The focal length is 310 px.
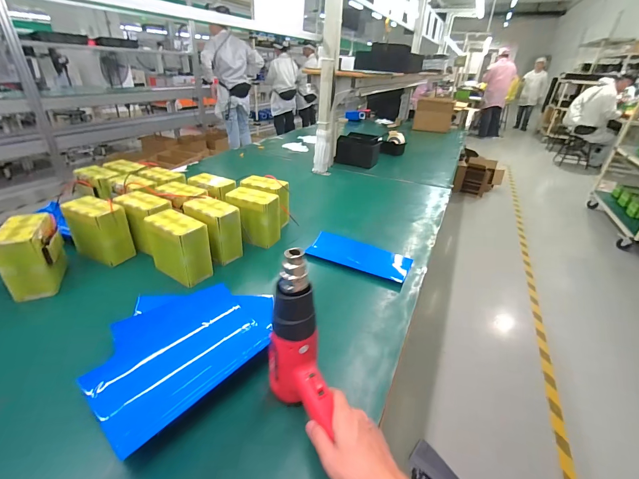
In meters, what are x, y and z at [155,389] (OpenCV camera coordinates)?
(-0.243, 0.223, 0.458)

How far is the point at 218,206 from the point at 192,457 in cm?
54.2

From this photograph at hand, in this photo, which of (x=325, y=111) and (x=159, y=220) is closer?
(x=159, y=220)

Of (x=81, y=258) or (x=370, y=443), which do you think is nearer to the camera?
(x=370, y=443)

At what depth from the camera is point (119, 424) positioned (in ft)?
1.368

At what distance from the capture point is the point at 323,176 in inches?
58.12

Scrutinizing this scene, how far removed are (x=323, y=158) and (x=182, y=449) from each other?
1.229m

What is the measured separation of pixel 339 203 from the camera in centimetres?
134.7

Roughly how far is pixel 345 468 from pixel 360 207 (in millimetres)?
1097

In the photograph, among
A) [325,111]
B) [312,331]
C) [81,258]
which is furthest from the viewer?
[325,111]

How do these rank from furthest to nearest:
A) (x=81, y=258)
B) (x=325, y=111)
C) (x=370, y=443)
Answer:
(x=325, y=111) > (x=81, y=258) > (x=370, y=443)

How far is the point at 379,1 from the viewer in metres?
1.734

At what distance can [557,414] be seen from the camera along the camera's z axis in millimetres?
1229

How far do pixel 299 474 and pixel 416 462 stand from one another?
0.545 ft

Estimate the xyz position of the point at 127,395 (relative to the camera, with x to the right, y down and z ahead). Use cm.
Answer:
(-28.9, 23.4, 46.5)

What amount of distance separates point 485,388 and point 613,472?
1479mm

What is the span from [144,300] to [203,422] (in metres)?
0.313

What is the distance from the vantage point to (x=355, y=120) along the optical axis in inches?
107.35

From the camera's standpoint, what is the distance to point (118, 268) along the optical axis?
2.627ft

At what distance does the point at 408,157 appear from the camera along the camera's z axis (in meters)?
1.891

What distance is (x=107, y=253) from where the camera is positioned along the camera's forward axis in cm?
77.1

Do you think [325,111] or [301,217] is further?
[325,111]

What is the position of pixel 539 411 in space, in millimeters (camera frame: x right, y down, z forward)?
(874, 682, 1227)
